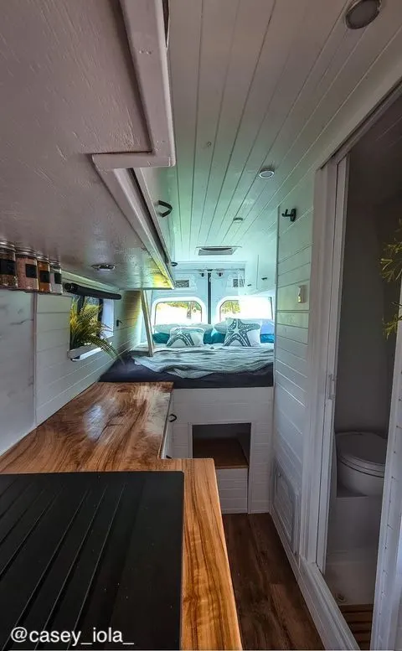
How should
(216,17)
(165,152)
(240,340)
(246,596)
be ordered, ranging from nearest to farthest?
(165,152) → (216,17) → (246,596) → (240,340)

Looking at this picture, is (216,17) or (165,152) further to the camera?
(216,17)

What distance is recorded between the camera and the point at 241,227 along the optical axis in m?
2.68

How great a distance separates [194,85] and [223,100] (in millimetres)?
126

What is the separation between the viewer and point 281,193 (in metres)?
1.88

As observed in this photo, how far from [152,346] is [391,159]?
260cm

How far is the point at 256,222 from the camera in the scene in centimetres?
252

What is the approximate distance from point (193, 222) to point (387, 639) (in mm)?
2577

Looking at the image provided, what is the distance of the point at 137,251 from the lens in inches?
42.1

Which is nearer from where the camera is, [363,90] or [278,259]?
[363,90]

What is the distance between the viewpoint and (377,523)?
5.67ft

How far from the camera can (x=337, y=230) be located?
1.36m

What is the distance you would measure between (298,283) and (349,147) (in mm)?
688

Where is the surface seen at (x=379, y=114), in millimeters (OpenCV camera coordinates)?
(620, -732, 992)

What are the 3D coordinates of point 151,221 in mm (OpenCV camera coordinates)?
(-147, -306, 842)

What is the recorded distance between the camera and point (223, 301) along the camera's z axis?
489cm

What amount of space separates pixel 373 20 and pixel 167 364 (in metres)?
2.10

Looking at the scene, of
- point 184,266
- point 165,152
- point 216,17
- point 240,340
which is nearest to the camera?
point 165,152

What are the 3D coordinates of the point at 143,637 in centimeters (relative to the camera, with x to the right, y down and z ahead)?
(-9, 49, 45)

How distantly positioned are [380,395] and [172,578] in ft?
6.61

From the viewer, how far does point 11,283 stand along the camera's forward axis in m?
0.96

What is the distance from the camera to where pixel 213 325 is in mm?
4527

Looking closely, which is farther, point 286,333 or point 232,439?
point 232,439
